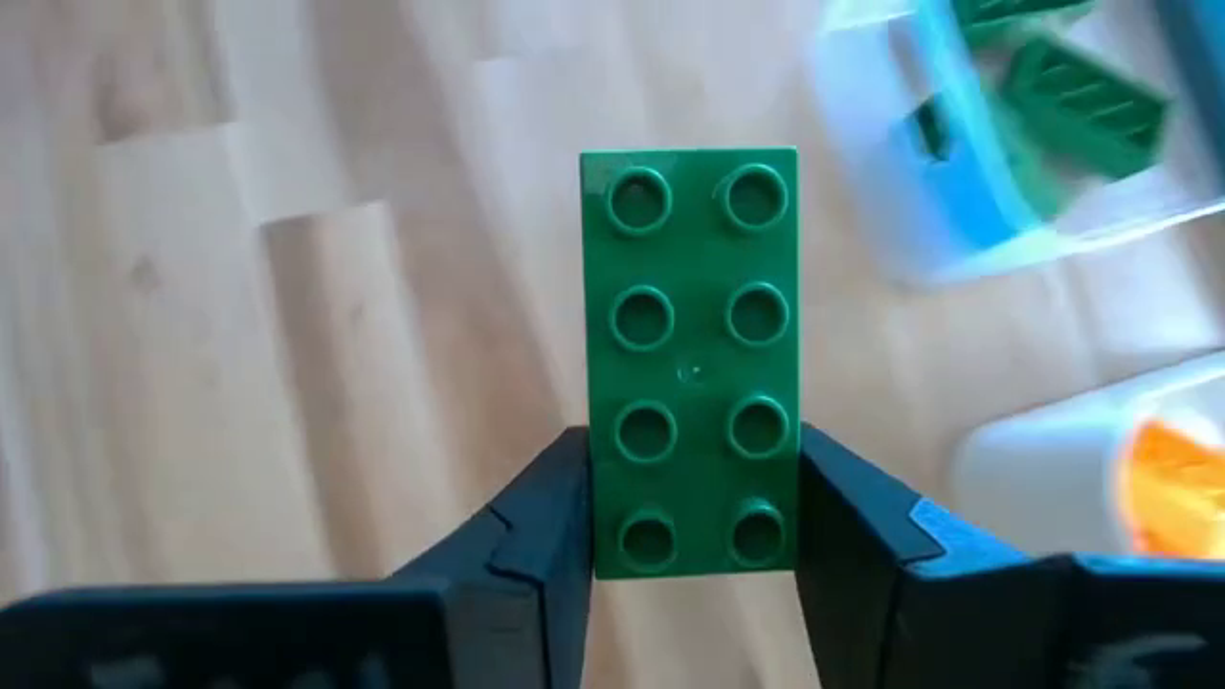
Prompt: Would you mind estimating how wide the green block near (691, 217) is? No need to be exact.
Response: about 3 centimeters

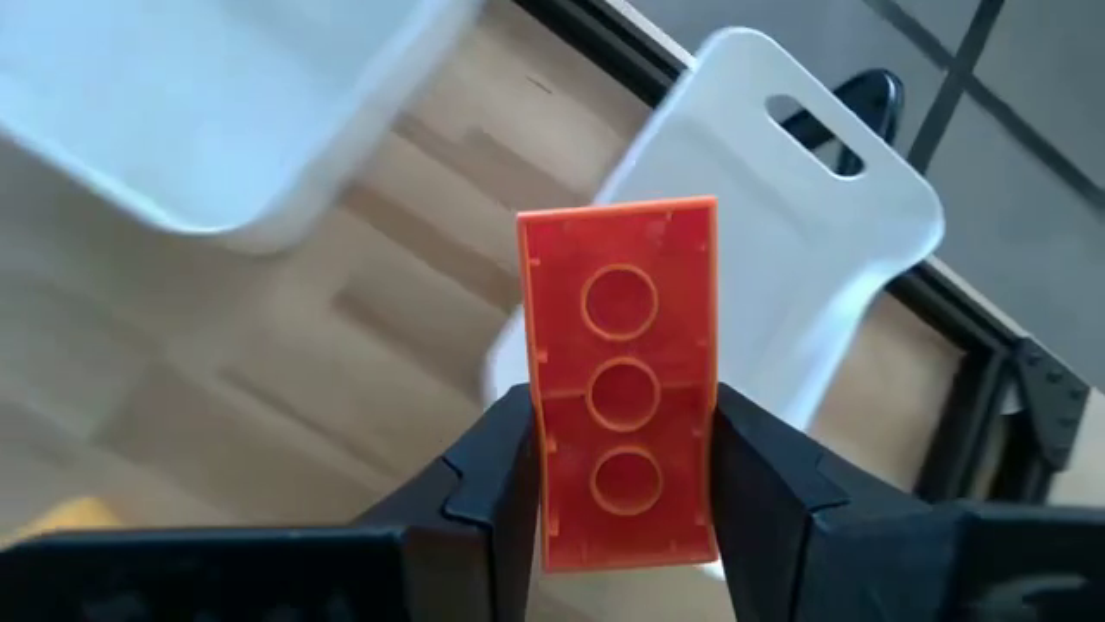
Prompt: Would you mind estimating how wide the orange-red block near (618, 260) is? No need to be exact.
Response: about 3 centimeters

